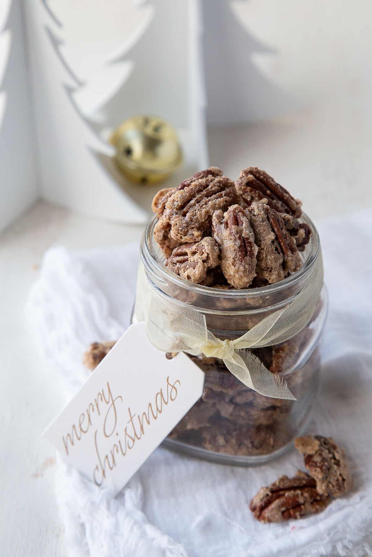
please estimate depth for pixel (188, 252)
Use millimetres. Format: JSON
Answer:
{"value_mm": 369}
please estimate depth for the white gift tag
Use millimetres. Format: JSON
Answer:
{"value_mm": 400}
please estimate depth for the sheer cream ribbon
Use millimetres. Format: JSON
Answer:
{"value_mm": 373}
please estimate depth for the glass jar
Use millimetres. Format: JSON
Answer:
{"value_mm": 390}
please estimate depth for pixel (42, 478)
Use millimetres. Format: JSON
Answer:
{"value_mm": 420}
